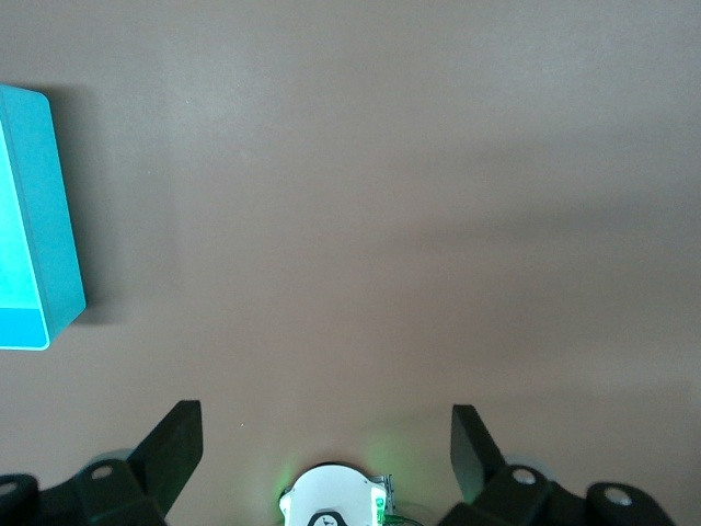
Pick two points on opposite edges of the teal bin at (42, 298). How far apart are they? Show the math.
Real size ≈ 32.1 cm
Opposite edges: (42, 95), (42, 349)
Apparent size = 349 - 95 = 254 px
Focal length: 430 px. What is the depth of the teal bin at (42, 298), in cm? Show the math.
Distance from the camera = focal length * real size / apparent size = 430 * 32.1 / 254 = 54.3 cm
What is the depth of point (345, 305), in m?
0.636
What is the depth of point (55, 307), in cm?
55.3
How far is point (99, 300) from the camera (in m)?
0.630
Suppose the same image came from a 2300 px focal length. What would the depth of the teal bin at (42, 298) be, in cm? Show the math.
Distance from the camera = focal length * real size / apparent size = 2300 * 32.1 / 254 = 290.7 cm
